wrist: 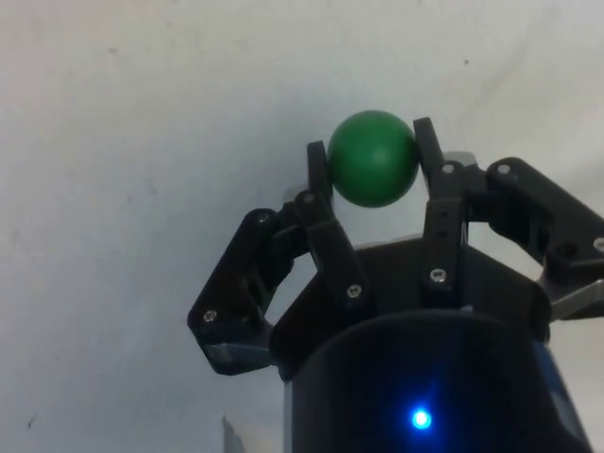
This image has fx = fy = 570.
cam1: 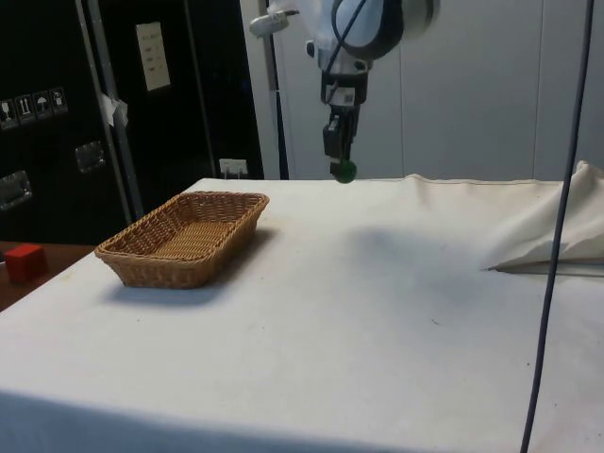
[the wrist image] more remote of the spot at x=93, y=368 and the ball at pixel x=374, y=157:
the spot at x=93, y=368
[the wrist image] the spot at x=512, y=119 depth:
374 mm
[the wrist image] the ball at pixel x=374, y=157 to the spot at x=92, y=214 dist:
244 mm
